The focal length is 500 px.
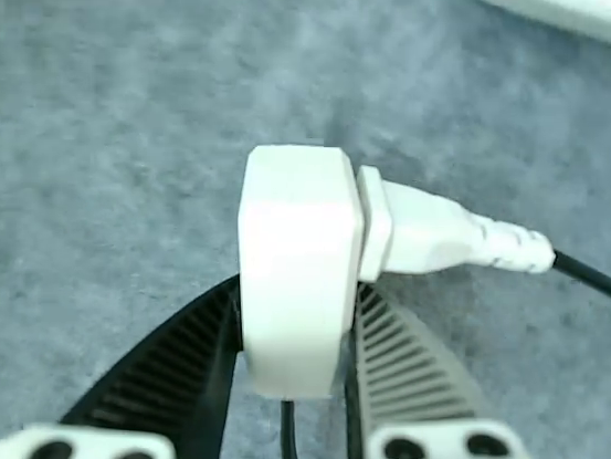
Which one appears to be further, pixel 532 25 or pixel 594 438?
pixel 594 438

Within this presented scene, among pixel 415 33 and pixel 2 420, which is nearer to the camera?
pixel 415 33

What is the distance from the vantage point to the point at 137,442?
74 mm

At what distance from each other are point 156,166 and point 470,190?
8.8 cm

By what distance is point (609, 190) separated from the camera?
0.137 m

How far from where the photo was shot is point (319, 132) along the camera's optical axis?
13.4 cm

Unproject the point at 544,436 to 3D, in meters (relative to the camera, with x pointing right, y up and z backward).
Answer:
(0.077, -0.067, -0.165)

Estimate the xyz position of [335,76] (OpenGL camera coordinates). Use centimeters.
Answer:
(0.8, 3.9, -12.9)

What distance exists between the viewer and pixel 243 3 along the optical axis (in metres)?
0.125

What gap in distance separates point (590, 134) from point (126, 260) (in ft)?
0.441

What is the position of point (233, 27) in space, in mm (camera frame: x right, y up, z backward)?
(-18, 52, -126)

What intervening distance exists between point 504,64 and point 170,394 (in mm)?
110

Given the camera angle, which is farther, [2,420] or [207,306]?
[2,420]

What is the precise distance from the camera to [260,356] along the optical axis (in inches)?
4.61

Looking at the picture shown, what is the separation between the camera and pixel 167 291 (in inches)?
6.03

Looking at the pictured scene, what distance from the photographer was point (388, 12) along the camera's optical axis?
12.4 cm

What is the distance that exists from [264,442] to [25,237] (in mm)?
102

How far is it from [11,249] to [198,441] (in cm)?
10.3

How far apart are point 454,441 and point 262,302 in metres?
0.048

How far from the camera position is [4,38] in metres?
0.132

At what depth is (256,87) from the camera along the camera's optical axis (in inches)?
5.13
